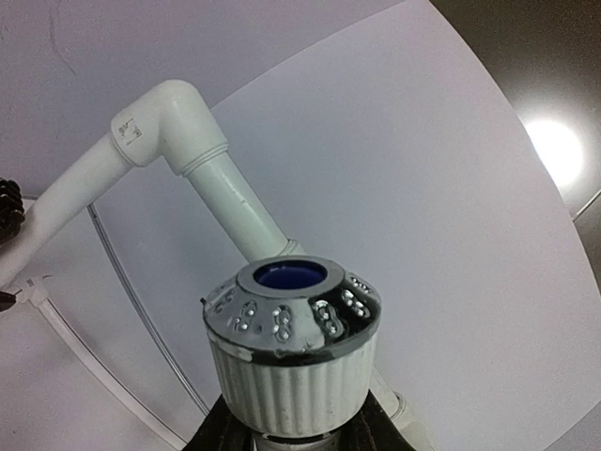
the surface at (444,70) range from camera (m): 0.58
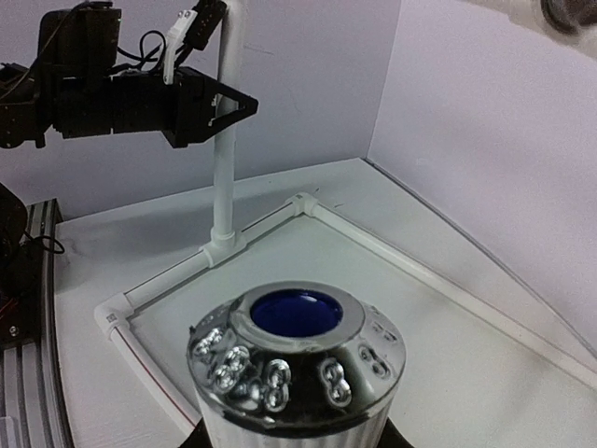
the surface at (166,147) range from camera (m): 0.55
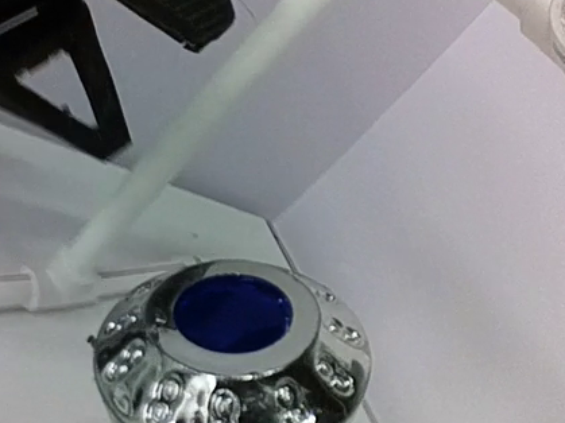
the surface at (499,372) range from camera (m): 0.54
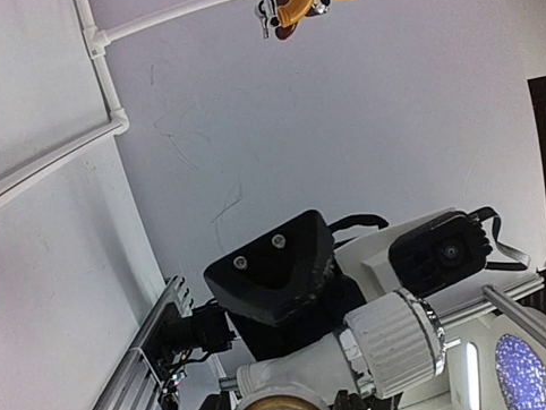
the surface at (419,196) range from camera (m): 0.83
